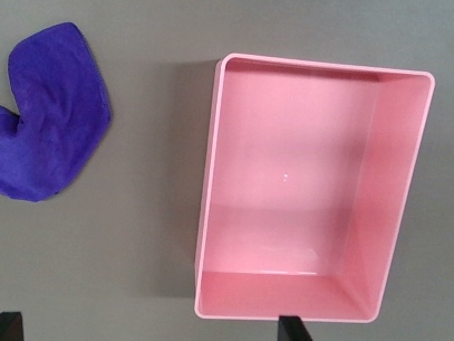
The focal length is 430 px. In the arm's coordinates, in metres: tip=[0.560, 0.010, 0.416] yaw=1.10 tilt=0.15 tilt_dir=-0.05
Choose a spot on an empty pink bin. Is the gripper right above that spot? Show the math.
Empty pink bin: at (209, 187)
Where the gripper would land: (152, 132)
Gap right in the picture ≈ 0.063 m
Gap up in the picture ≈ -0.050 m
Picture right, in the arm's axes = (cos(yaw), sin(yaw)) = (cos(1.10), sin(1.10)) = (0.454, 0.891)
Picture up, in the arm's axes = (-sin(yaw), cos(yaw)) = (-0.891, 0.454)
Move = gap right × picture right + gap up × picture up = 0.063 × (0.454, 0.891) + (-0.050) × (-0.891, 0.454) = (0.073, 0.033) m
Target = tip + move = (0.560, 0.010) + (0.073, 0.033) = (0.633, 0.043) m
Distance to move = √(0.073² + 0.033²) = 0.080 m
Lined up (within 0.02 m)? 0.080 ≥ 0.02, so no
